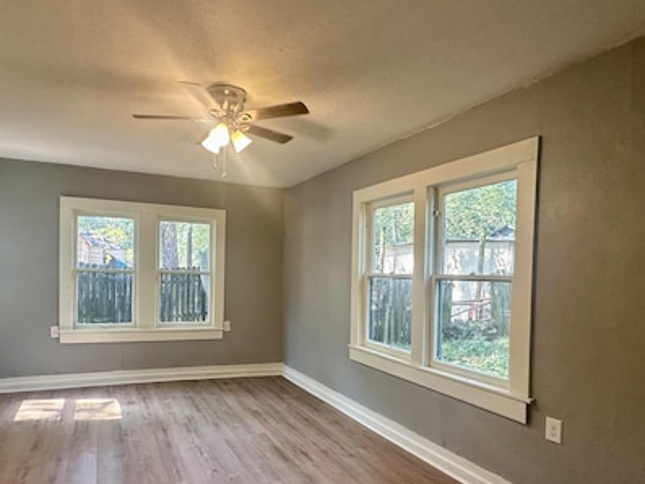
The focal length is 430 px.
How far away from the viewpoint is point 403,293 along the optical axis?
3582 mm

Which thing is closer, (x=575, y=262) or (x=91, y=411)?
(x=575, y=262)

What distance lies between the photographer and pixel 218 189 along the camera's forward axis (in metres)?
5.15

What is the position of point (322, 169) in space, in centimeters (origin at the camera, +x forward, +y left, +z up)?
(459, 4, 72)

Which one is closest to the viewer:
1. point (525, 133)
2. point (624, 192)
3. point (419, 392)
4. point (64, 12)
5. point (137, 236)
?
point (64, 12)

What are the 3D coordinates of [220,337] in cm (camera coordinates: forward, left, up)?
(503, 128, -119)

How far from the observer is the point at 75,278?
4.32 meters

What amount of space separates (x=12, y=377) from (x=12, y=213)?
171 cm

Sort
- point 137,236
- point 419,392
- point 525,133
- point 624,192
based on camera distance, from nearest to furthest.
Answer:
point 624,192
point 525,133
point 419,392
point 137,236

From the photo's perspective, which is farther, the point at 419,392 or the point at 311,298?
the point at 311,298

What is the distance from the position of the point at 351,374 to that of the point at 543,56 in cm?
278

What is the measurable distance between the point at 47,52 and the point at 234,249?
3.29 metres

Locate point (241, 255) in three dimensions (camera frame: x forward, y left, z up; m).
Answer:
(5.26, 1.04, -0.20)

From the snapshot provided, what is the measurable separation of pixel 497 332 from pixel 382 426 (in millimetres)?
1328

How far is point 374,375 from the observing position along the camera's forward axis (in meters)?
3.66

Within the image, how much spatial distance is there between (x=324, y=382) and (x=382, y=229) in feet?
5.69

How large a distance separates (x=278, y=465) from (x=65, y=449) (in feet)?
5.09

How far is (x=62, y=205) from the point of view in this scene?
427 centimetres

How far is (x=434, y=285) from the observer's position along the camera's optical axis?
3227mm

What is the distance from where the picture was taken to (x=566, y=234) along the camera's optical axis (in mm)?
2409

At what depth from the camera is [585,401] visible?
2.22 metres

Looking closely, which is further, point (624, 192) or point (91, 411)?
point (91, 411)

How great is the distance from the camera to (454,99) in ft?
9.41
